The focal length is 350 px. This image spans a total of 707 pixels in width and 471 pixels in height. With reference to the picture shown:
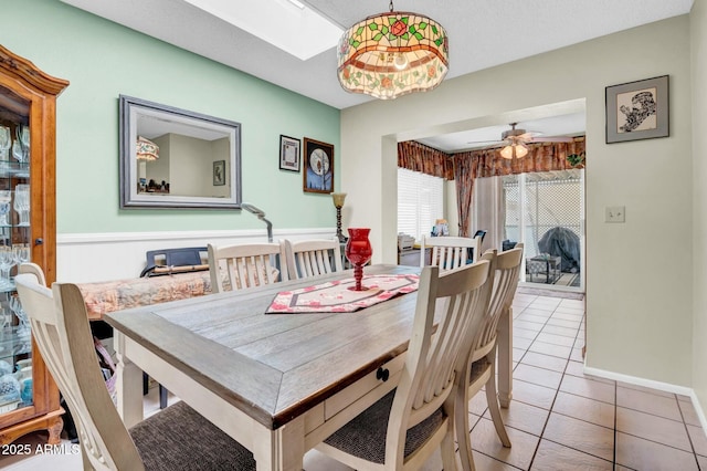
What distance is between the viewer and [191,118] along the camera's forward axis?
2656mm

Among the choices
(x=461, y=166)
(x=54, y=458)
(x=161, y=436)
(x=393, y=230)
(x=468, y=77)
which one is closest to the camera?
(x=161, y=436)

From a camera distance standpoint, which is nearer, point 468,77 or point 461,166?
point 468,77

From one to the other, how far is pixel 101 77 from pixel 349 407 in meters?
2.55

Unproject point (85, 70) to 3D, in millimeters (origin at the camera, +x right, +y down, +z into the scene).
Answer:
(-1670, -1029, 2156)

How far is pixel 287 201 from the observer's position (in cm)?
342

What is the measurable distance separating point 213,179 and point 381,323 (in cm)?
221

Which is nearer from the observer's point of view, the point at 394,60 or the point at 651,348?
the point at 394,60

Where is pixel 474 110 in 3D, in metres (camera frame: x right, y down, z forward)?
(1.04, -1.08, 2.98)

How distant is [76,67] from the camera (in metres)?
2.12

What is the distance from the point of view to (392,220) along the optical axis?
3.84 metres

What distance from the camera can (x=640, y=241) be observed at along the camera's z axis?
7.47ft

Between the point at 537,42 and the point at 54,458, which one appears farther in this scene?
the point at 537,42

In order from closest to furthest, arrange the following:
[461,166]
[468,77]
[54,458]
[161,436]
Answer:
[161,436] < [54,458] < [468,77] < [461,166]

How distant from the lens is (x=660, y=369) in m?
2.23

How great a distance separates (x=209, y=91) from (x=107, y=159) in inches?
37.3

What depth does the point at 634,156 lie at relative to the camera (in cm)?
229

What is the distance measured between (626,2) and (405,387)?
2.58 meters

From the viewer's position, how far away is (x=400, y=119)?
136 inches

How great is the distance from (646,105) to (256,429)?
287 cm

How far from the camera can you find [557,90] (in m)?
2.59

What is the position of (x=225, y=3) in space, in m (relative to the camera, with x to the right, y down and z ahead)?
(-0.82, -1.49, 2.22)

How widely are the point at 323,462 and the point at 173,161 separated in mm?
2241
